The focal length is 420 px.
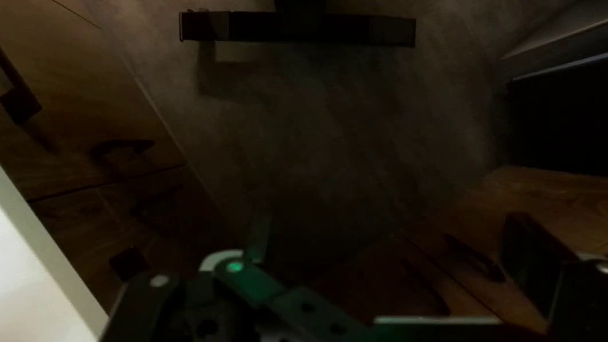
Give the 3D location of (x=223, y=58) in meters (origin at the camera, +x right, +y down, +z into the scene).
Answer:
(-0.229, -0.319, 1.207)

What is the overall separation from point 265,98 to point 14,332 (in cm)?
90.9

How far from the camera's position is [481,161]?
4.111 ft

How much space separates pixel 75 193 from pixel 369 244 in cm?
90.7

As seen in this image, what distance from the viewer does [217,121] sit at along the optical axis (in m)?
1.217

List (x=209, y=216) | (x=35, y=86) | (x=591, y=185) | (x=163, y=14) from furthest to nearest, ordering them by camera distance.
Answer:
(x=163, y=14), (x=209, y=216), (x=591, y=185), (x=35, y=86)

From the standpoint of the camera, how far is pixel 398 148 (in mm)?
1244

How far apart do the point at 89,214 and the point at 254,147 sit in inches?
28.56

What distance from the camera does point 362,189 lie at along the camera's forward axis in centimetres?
125.1

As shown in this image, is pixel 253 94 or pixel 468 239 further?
pixel 253 94

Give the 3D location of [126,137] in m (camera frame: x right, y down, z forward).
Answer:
(-0.347, -0.065, 0.825)

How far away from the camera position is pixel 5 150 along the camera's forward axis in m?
0.444

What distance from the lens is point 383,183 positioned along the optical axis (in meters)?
1.252

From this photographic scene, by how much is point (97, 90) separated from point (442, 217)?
84.5 cm

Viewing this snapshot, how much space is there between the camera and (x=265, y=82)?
121.6cm

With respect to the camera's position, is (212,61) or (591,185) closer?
(591,185)

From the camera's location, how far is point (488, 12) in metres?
1.218

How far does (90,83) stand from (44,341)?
556 millimetres

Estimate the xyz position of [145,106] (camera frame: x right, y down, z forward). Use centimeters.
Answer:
(-41.8, -17.0, 111.3)

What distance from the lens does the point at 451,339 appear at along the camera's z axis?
9.1cm

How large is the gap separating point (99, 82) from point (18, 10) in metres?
0.195

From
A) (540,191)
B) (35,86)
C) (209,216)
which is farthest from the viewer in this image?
(209,216)

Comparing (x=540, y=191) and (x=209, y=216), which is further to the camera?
(x=209, y=216)
